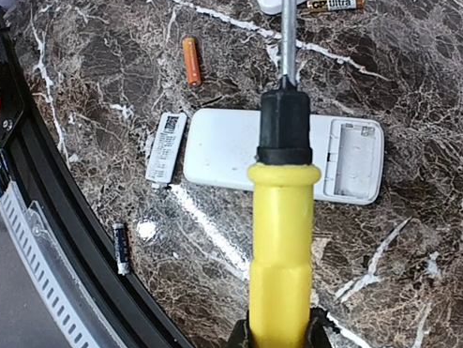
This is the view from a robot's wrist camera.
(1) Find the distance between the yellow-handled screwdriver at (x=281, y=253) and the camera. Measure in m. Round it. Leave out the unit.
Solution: 0.07
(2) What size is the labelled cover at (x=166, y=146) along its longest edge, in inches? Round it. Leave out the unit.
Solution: 2
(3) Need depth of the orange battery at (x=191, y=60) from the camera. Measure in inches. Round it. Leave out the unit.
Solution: 9
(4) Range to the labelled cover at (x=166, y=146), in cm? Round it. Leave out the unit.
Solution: 24
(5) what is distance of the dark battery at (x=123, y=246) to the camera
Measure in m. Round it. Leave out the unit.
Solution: 0.23
